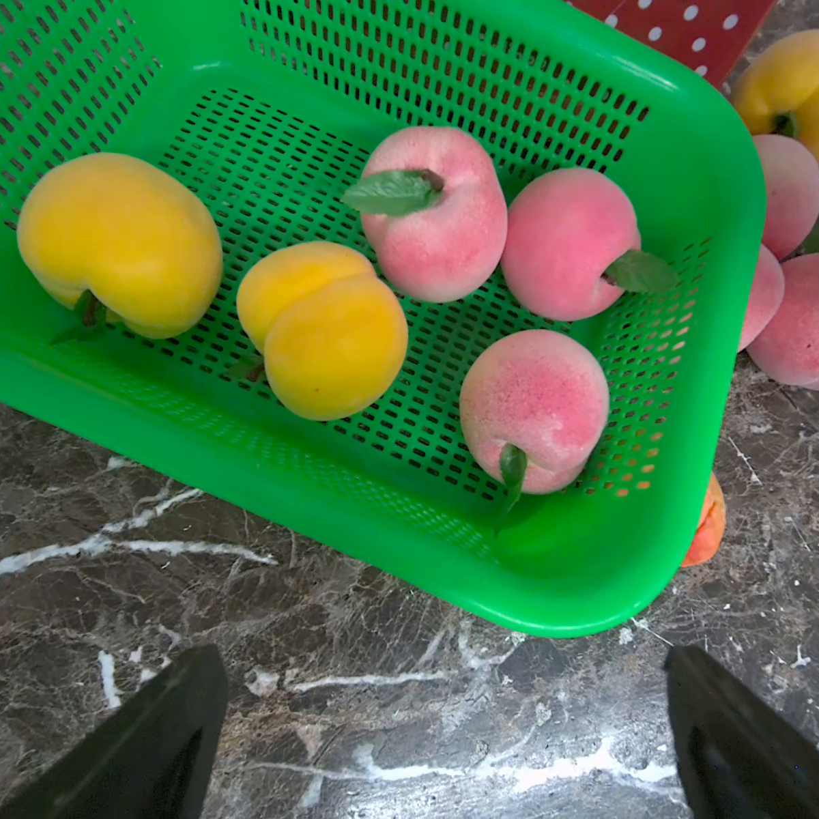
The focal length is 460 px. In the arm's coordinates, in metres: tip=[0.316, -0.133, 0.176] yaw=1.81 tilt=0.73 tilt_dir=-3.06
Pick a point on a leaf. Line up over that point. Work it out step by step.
Leaf: pixel (394, 192)
Going straight down, the gripper lands at: (400, 583)
Offset right in the picture: about -0.011 m
Offset up in the picture: about 0.171 m
Picture right, in the arm's axes = (cos(yaw), sin(yaw)) = (cos(1.81), sin(1.81)) = (-0.237, 0.972)
Picture up, in the arm's axes = (-sin(yaw), cos(yaw)) = (-0.972, -0.237)
Move = offset right * picture right + offset up * picture up = -0.011 * (-0.237, 0.972) + 0.171 * (-0.972, -0.237) = (-0.164, -0.051) m
New position = tip + move = (0.316, -0.133) + (-0.164, -0.051) = (0.152, -0.184) m
Length of the move = sqrt((-0.164)^2 + (-0.051)^2) = 0.172 m
Already lined up (within 0.02 m)? 0.172 >= 0.02, so no
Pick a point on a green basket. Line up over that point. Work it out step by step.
Green basket: pixel (258, 95)
Going straight down, the gripper lands at: (400, 583)
Offset right in the picture: about -0.100 m
Offset up in the picture: about 0.287 m
Picture right, in the arm's axes = (cos(yaw), sin(yaw)) = (cos(1.81), sin(1.81)) = (-0.237, 0.972)
Picture up, in the arm's axes = (-sin(yaw), cos(yaw)) = (-0.972, -0.237)
Move = offset right * picture right + offset up * picture up = -0.100 * (-0.237, 0.972) + 0.287 * (-0.972, -0.237) = (-0.255, -0.165) m
New position = tip + move = (0.316, -0.133) + (-0.255, -0.165) = (0.061, -0.298) m
Length of the move = sqrt((-0.255)^2 + (-0.165)^2) = 0.304 m
Already lined up (within 0.02 m)? 0.304 >= 0.02, so no
